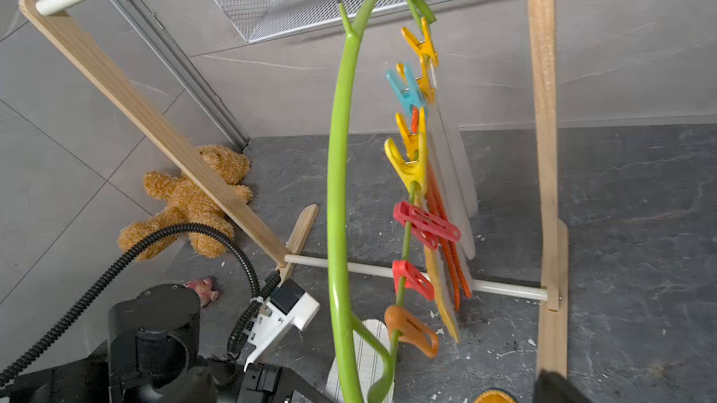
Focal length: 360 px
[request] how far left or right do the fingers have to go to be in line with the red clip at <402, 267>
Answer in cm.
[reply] 1.5 cm to the right
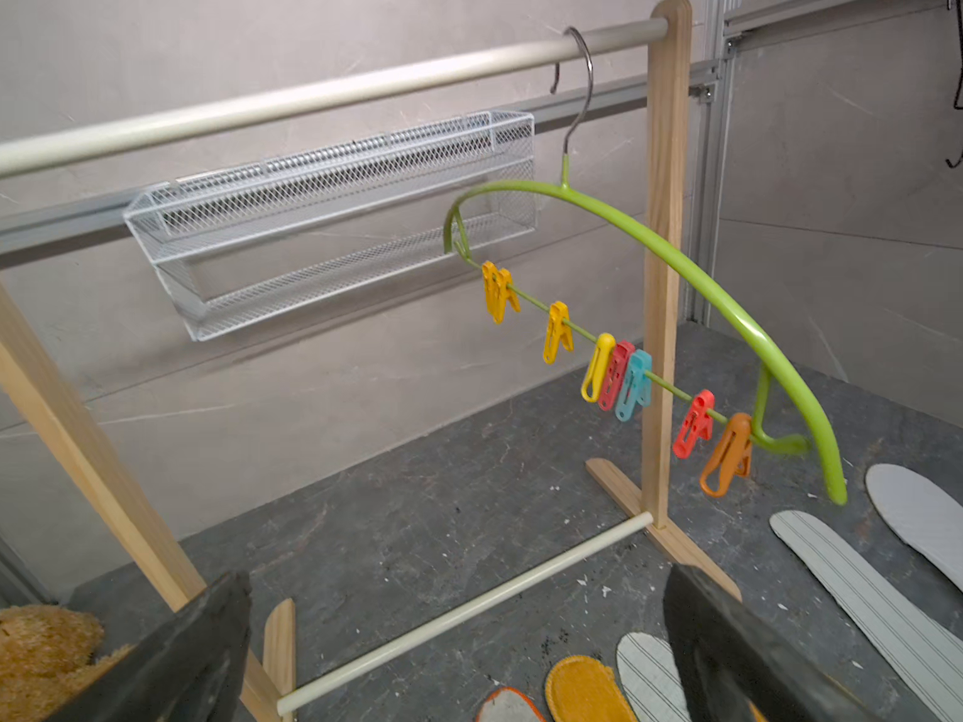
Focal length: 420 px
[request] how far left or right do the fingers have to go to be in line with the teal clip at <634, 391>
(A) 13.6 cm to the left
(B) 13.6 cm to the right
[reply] (B)
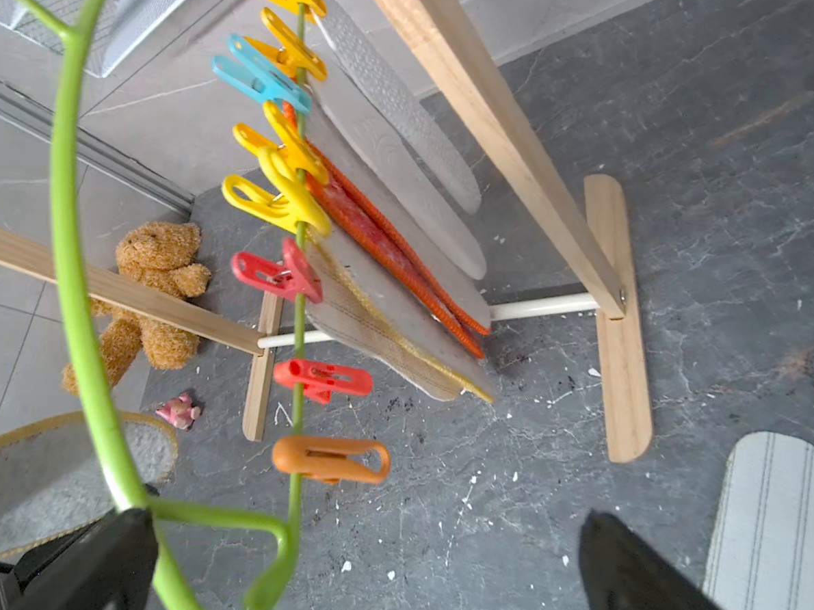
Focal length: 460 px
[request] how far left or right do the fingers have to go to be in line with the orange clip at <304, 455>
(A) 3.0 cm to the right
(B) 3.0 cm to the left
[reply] (B)
